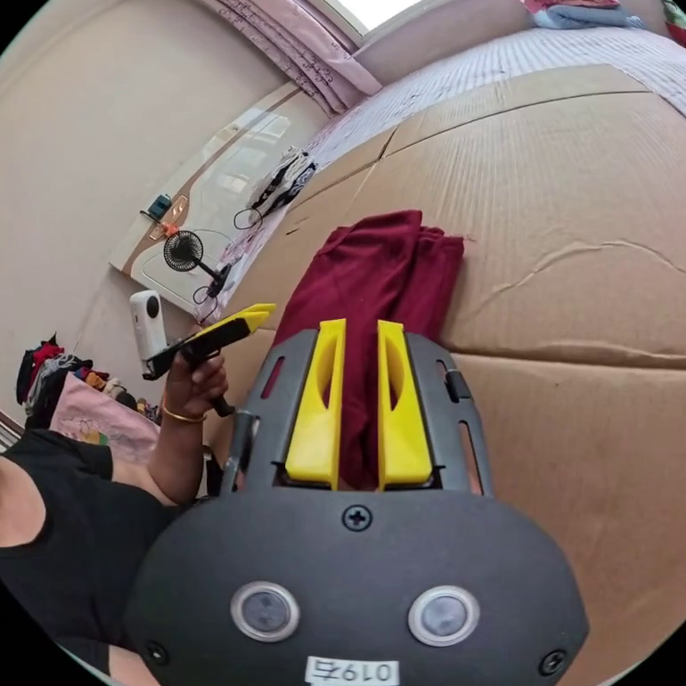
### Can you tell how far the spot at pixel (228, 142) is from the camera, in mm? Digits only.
1781

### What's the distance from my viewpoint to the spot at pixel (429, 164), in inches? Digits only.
19.2

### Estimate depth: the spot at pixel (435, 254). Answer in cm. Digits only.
30.0

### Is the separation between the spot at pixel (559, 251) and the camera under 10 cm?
no

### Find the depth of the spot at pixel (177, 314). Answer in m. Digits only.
1.793

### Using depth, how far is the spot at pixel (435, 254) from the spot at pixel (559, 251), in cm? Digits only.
16.1

